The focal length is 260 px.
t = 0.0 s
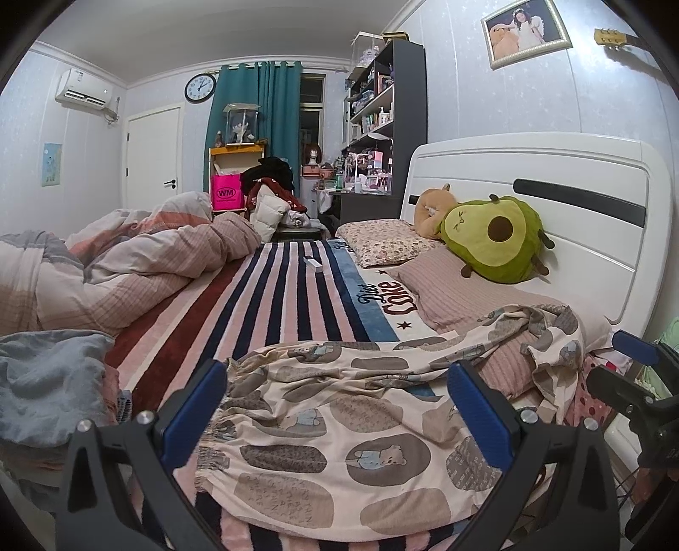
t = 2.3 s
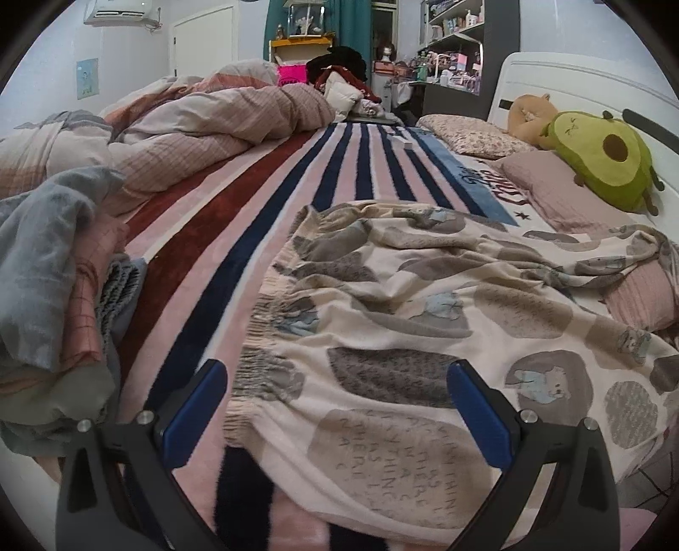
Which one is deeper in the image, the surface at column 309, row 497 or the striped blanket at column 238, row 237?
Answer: the striped blanket at column 238, row 237
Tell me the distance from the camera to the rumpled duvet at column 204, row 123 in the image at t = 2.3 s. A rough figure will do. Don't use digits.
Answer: four hundred seventy-one millimetres
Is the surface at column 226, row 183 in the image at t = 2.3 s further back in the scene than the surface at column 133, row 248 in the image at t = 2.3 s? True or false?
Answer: true
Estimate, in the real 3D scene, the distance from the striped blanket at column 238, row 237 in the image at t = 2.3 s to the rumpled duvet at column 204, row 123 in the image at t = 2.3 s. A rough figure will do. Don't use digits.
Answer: four hundred twenty-three millimetres
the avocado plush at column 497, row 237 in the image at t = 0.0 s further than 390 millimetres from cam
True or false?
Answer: true
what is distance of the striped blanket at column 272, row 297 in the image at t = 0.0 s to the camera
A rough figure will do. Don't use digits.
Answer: seven hundred thirty-nine millimetres
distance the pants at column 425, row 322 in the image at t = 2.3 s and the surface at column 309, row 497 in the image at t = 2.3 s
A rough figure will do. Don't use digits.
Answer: one hundred forty-six millimetres
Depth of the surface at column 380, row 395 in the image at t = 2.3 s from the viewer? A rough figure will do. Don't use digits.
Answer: one hundred forty-five millimetres
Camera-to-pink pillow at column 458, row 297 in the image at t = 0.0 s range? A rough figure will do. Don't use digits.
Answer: five hundred ninety-two millimetres
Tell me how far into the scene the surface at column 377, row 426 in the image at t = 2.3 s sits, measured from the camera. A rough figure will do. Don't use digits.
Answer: one hundred twenty-five millimetres
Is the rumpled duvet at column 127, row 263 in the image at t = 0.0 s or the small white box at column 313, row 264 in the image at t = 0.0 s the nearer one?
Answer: the rumpled duvet
